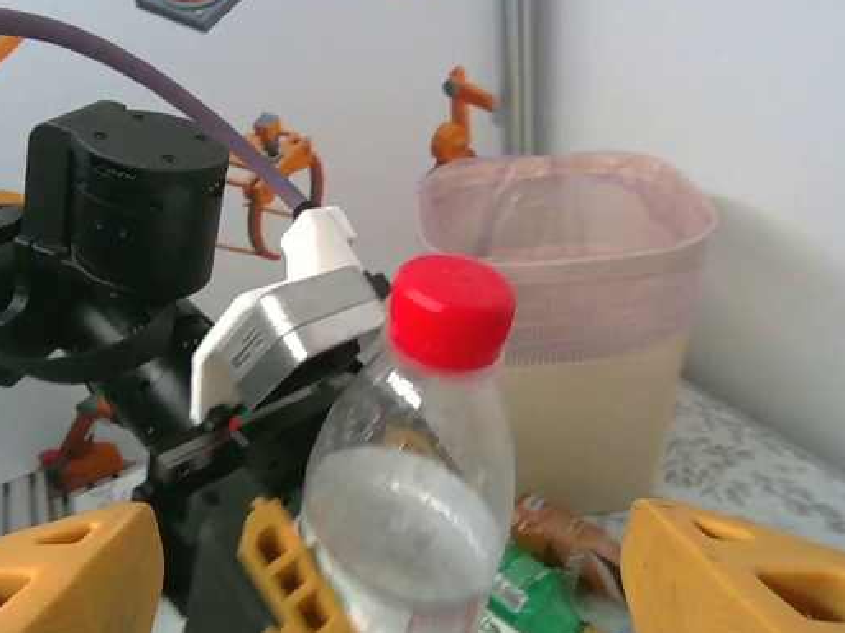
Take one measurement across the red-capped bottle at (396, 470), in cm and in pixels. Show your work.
Physical size: about 6.0 cm
Edges: (310, 455), (513, 491)
Apparent size = sqrt((513 - 310)^2 + (491 - 455)^2) = 206 px
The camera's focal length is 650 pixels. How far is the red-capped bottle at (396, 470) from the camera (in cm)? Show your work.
Depth = focal length * physical size / apparent size = 650 * 6.0 / 206 = 18.9 cm
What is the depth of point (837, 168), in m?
0.601
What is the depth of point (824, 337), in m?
0.664
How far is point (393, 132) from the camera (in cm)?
85.9
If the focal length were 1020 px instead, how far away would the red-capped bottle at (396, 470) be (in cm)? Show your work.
Depth = focal length * physical size / apparent size = 1020 * 6.0 / 206 = 29.7 cm
